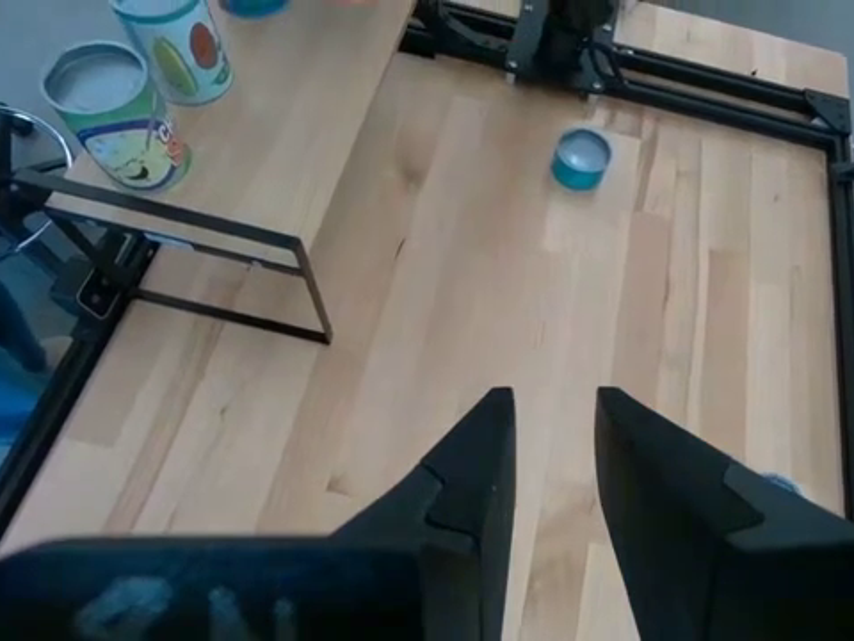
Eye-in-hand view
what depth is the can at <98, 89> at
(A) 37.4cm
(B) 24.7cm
A

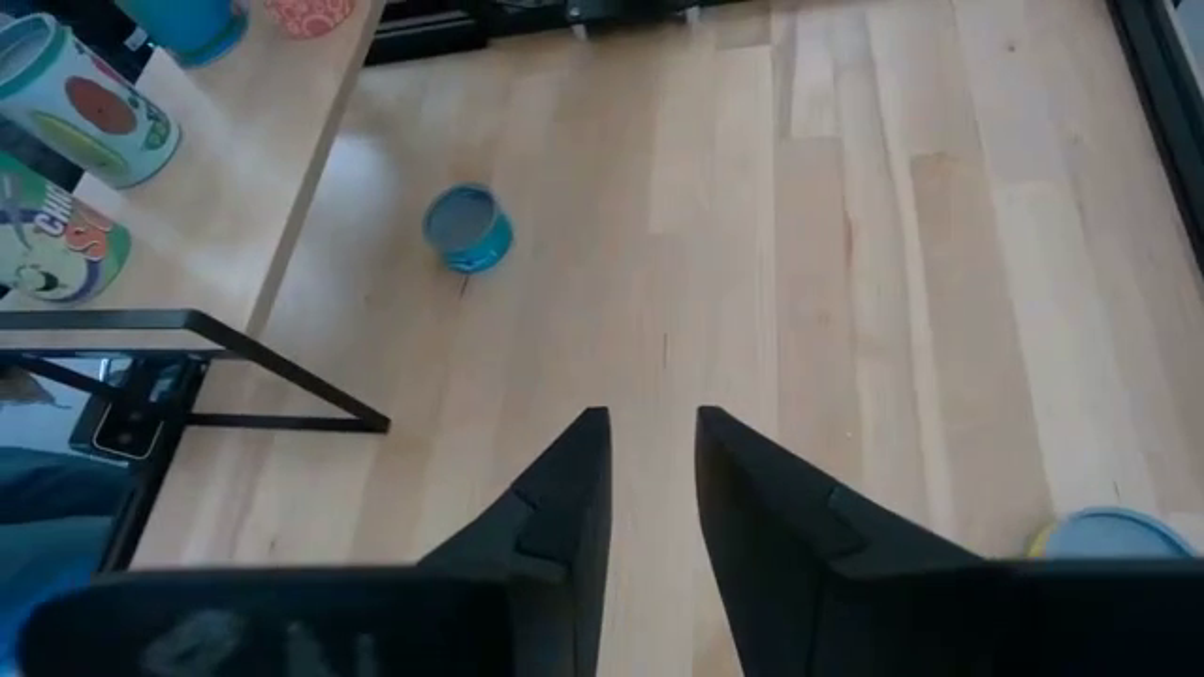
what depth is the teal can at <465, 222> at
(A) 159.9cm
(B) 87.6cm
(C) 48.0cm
C

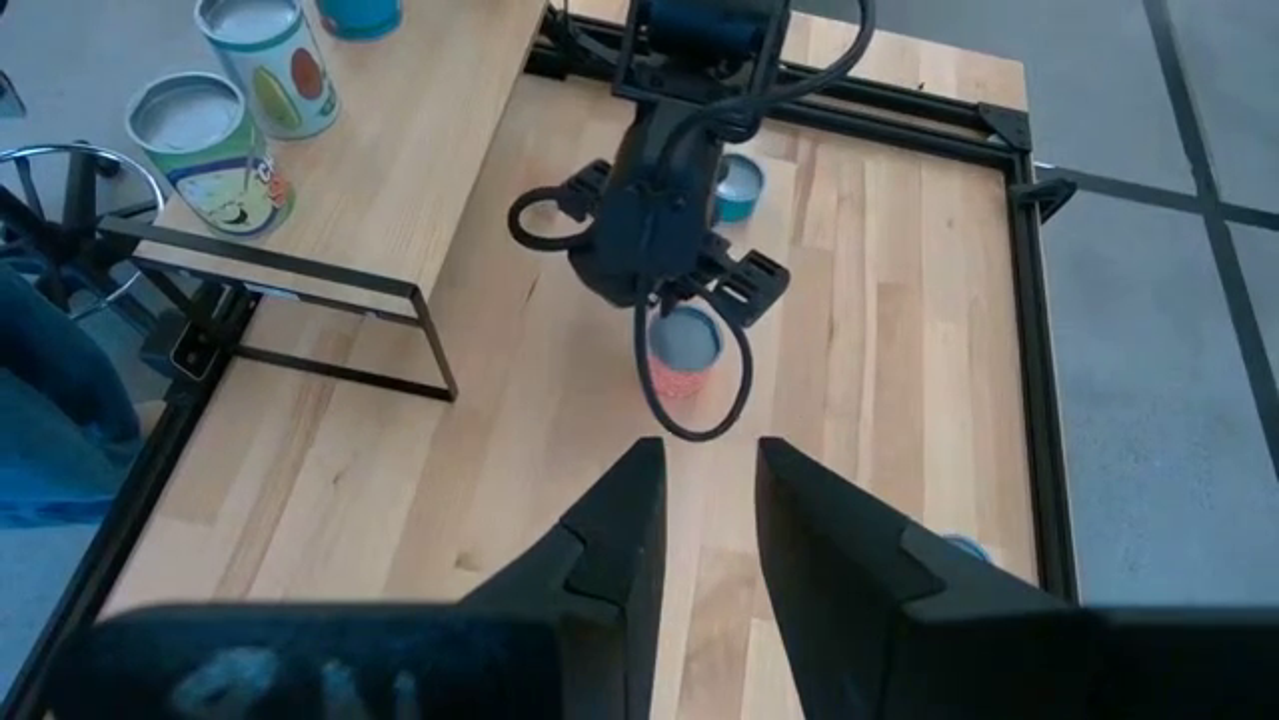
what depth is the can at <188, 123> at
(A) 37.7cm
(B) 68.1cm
A

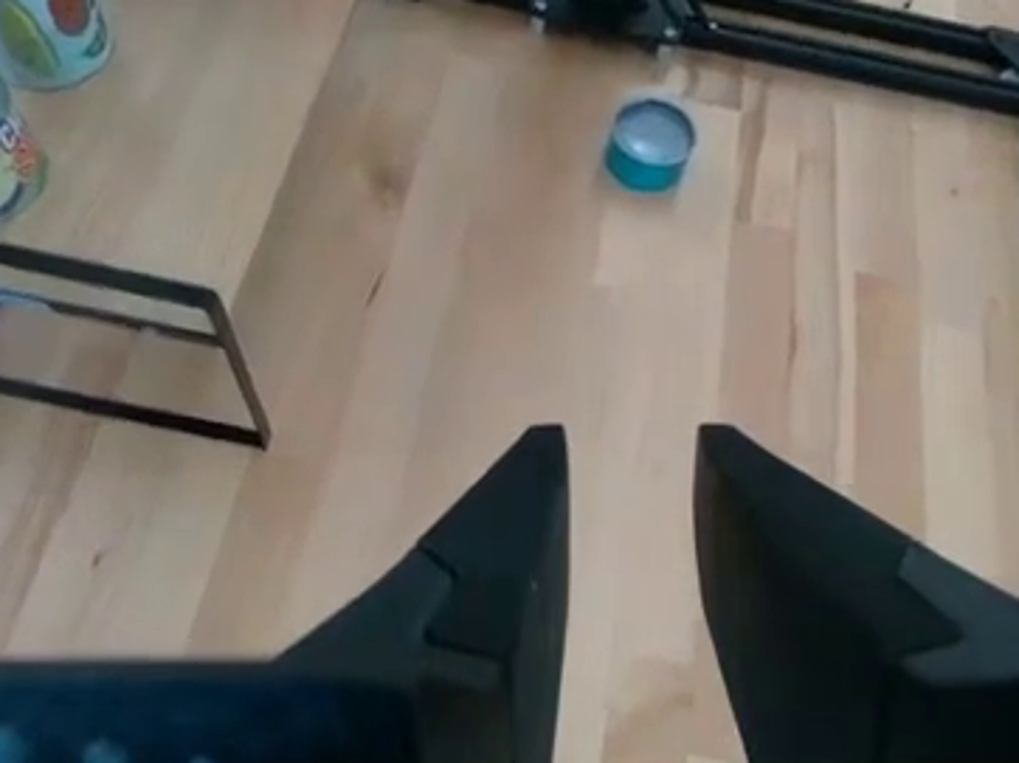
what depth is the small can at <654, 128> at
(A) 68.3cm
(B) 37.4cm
A

